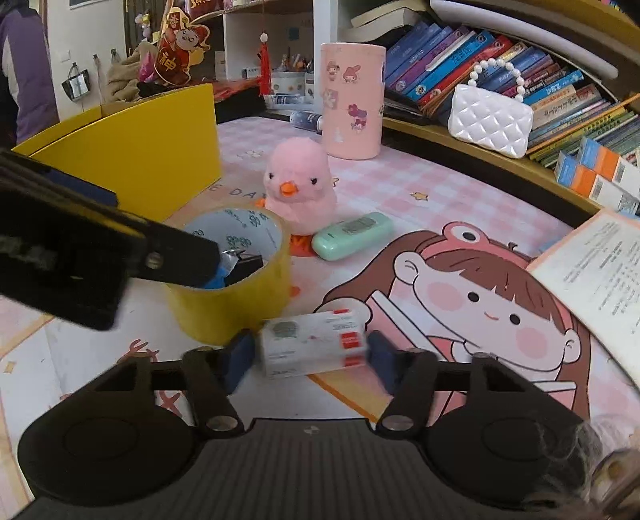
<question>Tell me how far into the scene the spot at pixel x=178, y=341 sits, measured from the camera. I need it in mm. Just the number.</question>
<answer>165</answer>
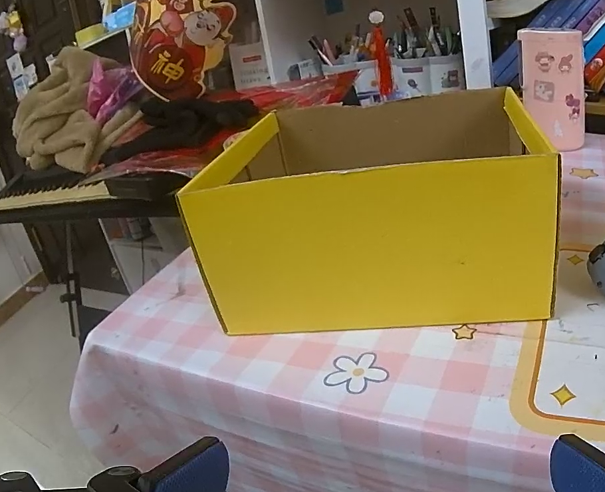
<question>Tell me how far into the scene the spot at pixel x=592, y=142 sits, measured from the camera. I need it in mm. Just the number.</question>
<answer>597</answer>
